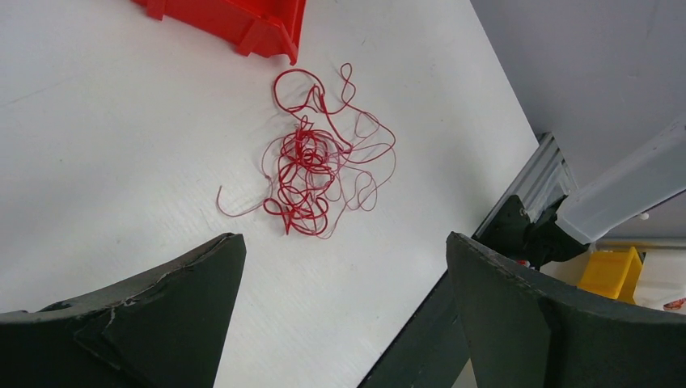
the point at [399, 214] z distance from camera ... 500 mm
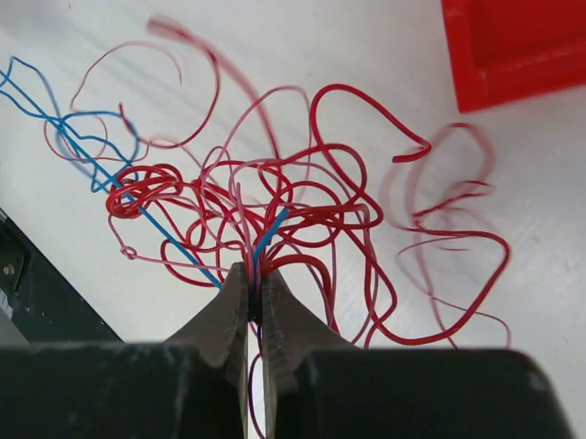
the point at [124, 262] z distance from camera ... 401 mm
